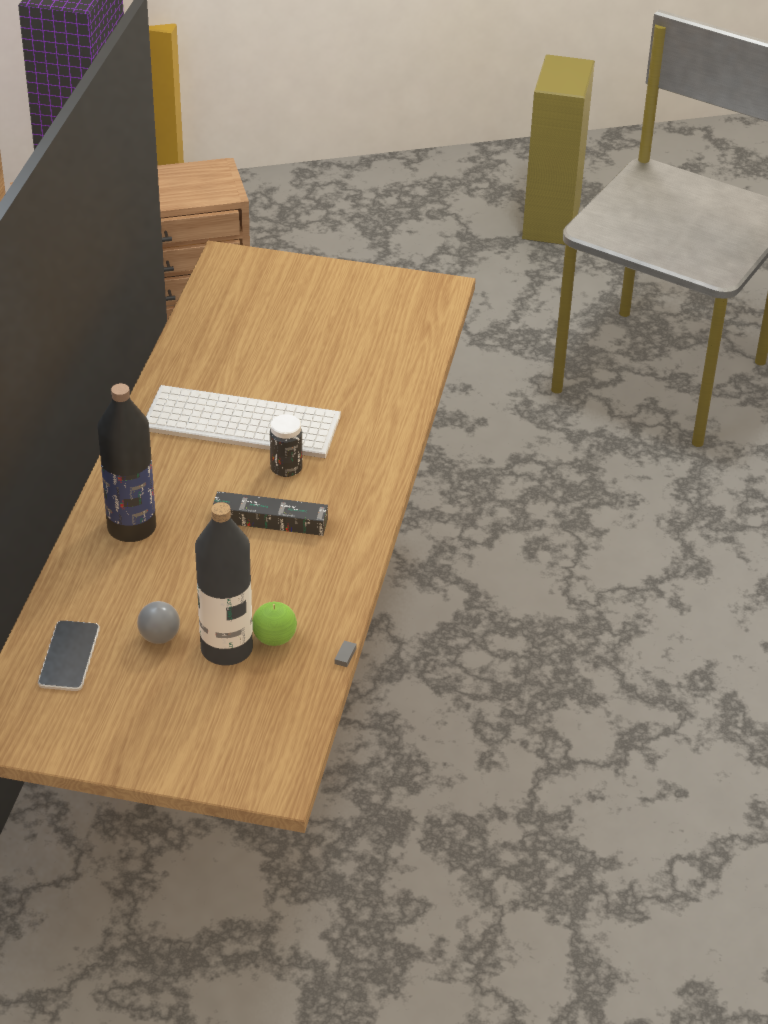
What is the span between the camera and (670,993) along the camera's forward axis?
358.9cm

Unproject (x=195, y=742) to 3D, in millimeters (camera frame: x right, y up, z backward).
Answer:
(-302, -369, -3183)

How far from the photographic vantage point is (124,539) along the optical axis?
3.530 meters

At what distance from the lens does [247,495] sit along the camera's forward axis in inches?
140.91

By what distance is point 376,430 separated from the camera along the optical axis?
12.409 feet

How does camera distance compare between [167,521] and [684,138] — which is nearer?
[167,521]

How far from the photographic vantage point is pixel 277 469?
12.010 ft

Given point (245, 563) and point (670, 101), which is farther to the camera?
point (670, 101)

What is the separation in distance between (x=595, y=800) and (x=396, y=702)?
0.467 metres

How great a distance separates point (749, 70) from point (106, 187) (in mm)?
1588

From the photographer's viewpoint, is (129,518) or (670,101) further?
(670,101)

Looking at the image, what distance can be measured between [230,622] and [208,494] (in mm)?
447

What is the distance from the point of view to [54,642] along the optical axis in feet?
10.931

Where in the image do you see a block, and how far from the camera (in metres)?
[345, 653], 3.323 metres

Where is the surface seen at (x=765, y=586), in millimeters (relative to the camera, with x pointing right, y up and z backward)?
(843, -165, -4392)

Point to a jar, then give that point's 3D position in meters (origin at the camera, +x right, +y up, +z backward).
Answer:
(286, 446), at (-0.178, 0.119, -3.619)

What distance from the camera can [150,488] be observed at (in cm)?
348.5

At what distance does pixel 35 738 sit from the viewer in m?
3.182

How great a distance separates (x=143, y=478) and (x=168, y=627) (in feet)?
0.972
